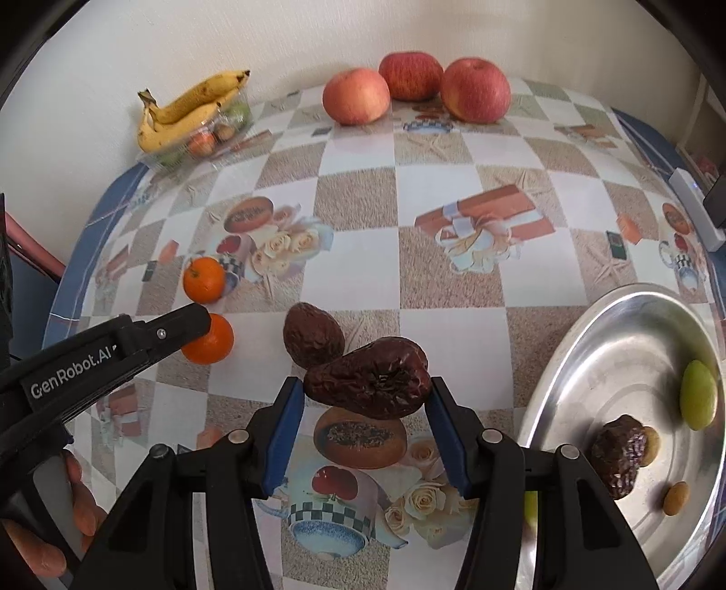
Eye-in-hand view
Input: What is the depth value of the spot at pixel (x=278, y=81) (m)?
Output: ~0.316m
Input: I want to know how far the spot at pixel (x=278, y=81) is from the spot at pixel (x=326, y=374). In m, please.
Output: ~0.457m
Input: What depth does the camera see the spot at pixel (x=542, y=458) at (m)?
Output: ~0.063m
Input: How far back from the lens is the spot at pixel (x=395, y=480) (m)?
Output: ~0.132m
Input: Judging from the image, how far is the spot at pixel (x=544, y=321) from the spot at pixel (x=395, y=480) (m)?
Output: ~0.130m
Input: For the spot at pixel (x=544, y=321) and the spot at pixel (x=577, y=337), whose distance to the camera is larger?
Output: The spot at pixel (x=544, y=321)
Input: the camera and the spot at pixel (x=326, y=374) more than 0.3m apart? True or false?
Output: False
